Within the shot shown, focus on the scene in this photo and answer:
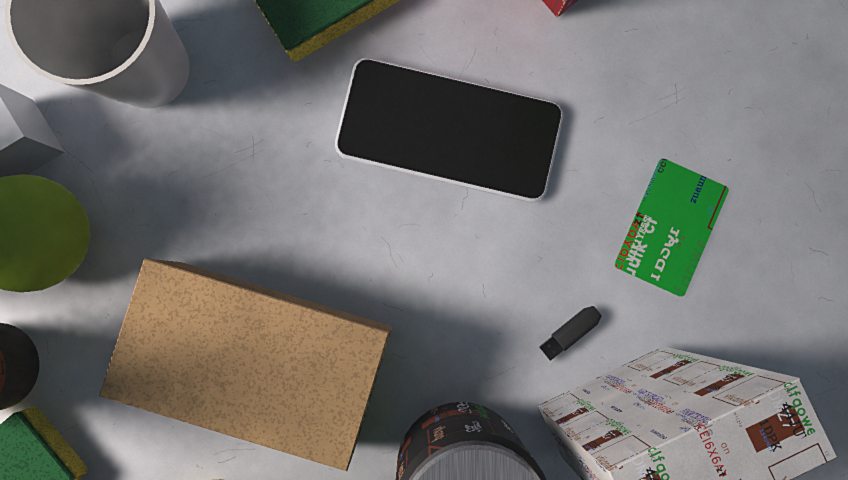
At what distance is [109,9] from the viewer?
472mm

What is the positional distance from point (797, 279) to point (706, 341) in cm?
7.9

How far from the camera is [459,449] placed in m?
0.370

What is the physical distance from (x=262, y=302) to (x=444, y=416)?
0.436ft

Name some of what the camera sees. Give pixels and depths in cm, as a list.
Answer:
- box (688, 422): 33.2 cm
- plug (571, 332): 49.0 cm

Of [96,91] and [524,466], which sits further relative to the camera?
[96,91]

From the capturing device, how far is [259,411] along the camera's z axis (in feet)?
1.390

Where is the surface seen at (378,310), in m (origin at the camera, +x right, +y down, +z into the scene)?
(-0.032, 0.049, 0.498)

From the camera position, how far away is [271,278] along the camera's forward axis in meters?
0.499

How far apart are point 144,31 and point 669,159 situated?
38.4 centimetres

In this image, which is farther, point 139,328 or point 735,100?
point 735,100

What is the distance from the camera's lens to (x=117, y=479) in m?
0.488

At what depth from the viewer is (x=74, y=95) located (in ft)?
1.656

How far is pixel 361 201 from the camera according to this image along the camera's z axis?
0.503m

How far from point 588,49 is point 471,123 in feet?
0.337

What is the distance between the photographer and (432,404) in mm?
495

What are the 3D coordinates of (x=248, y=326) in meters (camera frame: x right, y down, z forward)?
(-0.105, 0.052, 0.427)

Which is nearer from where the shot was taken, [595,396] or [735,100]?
[595,396]
